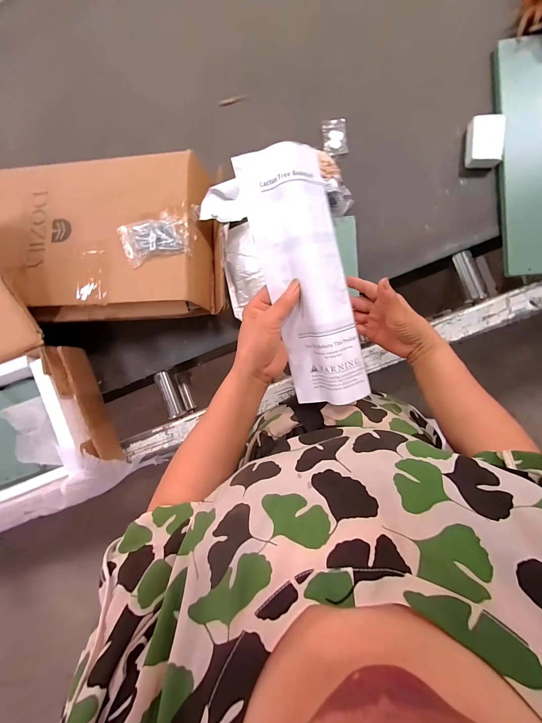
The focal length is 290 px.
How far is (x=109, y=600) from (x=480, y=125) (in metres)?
0.792

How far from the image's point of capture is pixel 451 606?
156 millimetres

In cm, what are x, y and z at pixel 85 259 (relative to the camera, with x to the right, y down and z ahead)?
(-29.6, -16.3, 46.3)

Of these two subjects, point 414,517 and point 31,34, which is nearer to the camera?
point 414,517

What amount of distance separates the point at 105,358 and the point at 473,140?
75.8cm

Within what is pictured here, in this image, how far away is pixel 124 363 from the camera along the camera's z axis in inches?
22.19

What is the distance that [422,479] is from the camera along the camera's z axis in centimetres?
22.0

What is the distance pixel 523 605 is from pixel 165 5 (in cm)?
93.8

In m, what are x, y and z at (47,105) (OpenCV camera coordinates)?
(-0.401, -0.460, 0.520)

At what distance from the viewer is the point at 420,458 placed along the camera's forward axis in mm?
238

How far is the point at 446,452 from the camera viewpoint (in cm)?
24.5

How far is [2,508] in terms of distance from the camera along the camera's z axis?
51.3 centimetres

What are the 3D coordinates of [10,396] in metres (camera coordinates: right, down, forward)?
(-0.497, 0.067, 0.554)

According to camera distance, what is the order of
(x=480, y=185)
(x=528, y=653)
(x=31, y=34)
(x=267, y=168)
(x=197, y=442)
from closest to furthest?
(x=528, y=653) < (x=267, y=168) < (x=197, y=442) < (x=480, y=185) < (x=31, y=34)

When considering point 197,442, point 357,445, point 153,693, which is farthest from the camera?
point 197,442

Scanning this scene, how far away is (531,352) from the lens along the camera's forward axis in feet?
4.098

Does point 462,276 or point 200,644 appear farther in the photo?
point 462,276

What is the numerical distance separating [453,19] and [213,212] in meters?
0.520

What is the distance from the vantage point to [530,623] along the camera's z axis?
0.481 ft

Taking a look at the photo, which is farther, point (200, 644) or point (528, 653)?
point (200, 644)

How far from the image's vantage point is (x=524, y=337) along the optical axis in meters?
1.261

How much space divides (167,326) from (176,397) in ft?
0.468

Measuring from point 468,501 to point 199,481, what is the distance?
0.258 m
